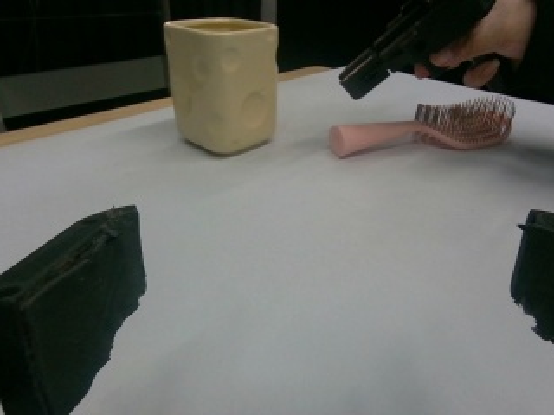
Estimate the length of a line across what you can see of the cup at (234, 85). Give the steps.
Real size ≈ 9.8 cm
Endpoints: (170, 85), (276, 85)
Apparent size = 276 − 170 = 106 px
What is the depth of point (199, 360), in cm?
17.5
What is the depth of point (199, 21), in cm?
35.8
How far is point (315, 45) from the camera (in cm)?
147.4
